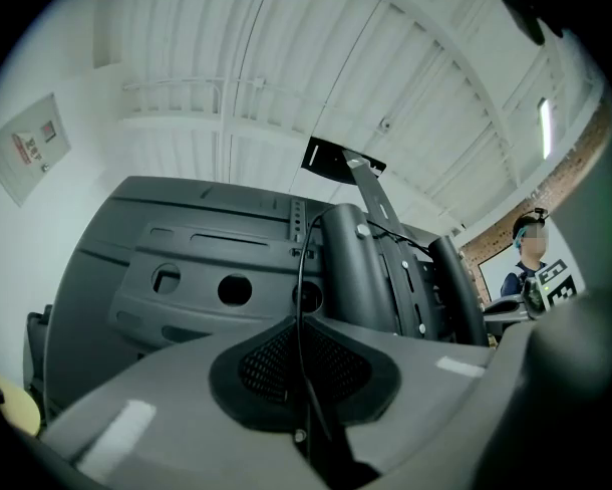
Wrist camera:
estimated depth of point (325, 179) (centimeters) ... 170.6
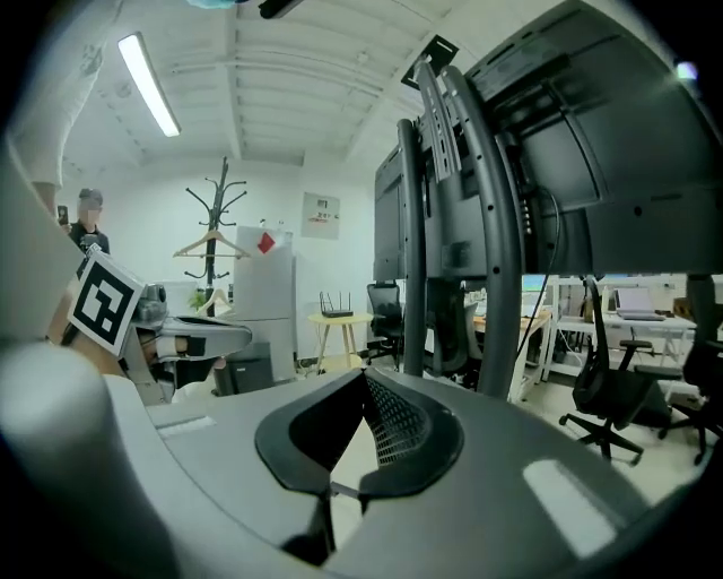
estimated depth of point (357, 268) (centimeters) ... 222.7
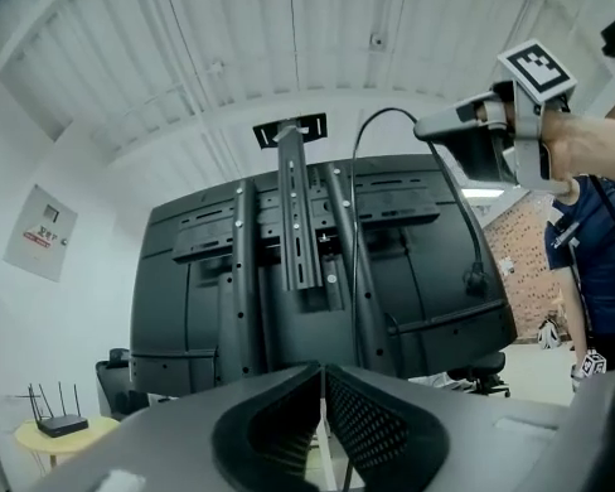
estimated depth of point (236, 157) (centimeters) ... 192.0
